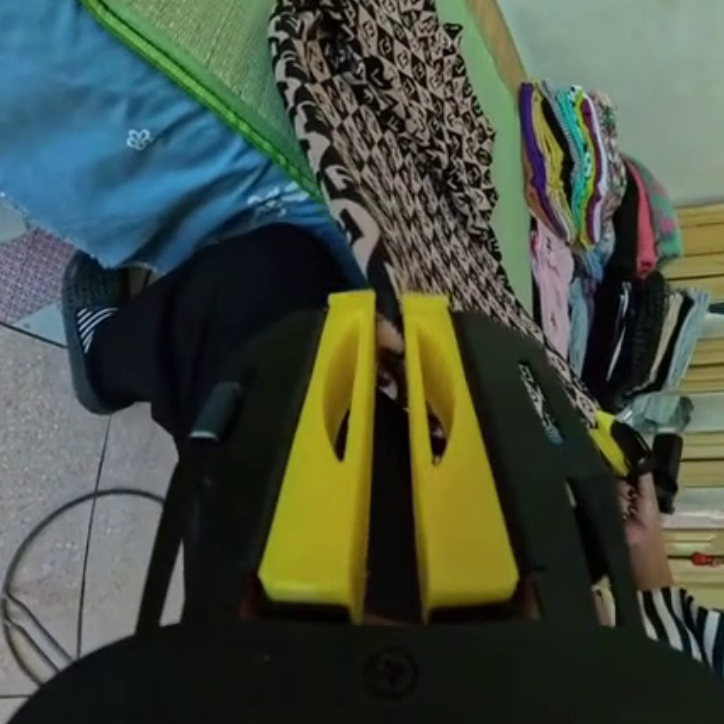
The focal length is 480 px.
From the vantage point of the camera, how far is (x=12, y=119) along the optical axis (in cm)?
32.7

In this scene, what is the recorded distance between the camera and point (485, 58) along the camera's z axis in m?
1.07

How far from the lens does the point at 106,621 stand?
0.91 metres

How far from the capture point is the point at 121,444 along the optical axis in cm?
95.2

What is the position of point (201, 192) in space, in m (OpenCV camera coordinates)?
(-0.167, -0.170, 0.457)

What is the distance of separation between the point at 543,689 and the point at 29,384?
98.6 centimetres

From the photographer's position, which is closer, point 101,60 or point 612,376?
point 101,60

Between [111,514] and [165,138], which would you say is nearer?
[165,138]

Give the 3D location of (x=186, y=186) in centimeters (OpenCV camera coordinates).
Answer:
(-18.0, -17.4, 44.7)

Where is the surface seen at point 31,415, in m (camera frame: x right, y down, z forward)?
(-0.630, 0.114, 0.793)

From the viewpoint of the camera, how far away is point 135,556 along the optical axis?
977mm

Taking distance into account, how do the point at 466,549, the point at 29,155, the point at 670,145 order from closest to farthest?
the point at 466,549 < the point at 29,155 < the point at 670,145

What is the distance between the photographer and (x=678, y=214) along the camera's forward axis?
1.99 meters

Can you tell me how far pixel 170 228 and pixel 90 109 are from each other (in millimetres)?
171

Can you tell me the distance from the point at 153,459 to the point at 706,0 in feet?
6.60

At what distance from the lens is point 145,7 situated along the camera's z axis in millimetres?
296

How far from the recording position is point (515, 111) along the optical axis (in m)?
1.30

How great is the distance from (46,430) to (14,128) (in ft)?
2.17

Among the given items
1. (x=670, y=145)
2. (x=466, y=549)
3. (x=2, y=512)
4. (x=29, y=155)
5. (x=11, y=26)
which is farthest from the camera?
(x=670, y=145)

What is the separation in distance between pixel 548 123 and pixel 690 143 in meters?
0.89

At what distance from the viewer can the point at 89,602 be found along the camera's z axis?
87.8 cm

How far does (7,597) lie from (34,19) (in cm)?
96.6
